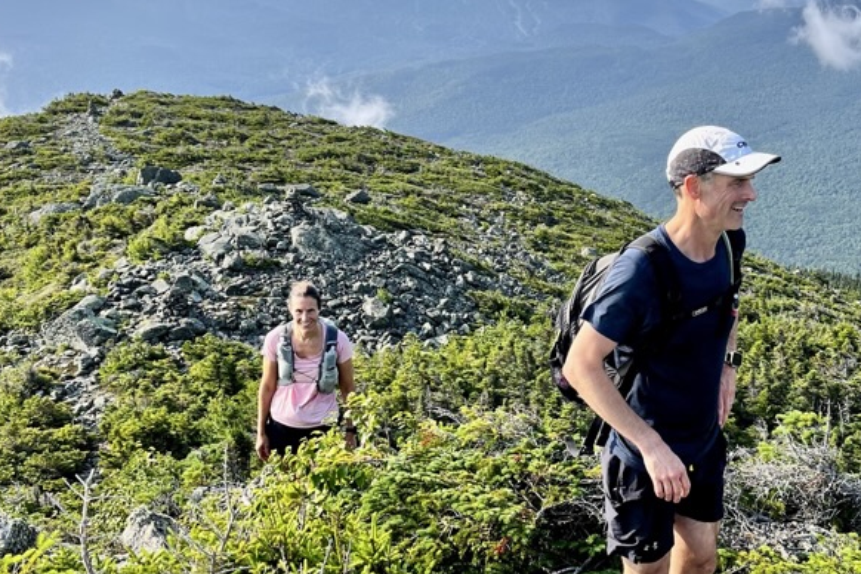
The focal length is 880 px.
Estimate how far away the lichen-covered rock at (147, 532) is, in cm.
551.8
